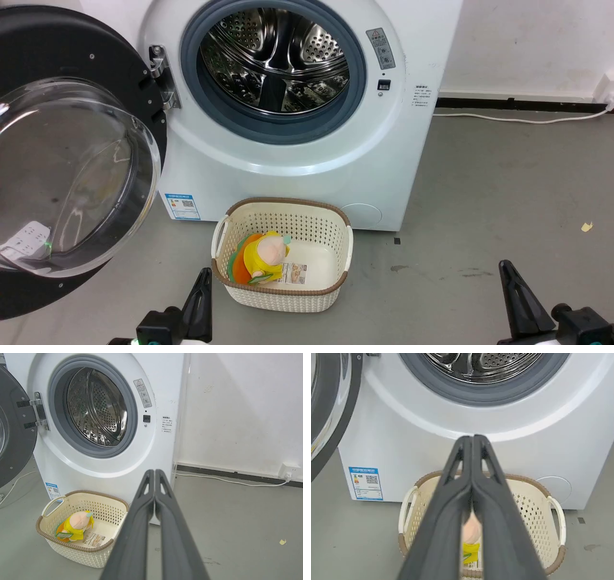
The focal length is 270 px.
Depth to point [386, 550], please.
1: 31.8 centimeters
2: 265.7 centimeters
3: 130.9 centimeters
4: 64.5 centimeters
4
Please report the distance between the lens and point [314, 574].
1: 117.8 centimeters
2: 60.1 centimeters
2
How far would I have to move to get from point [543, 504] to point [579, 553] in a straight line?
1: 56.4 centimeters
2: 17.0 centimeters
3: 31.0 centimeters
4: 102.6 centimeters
2
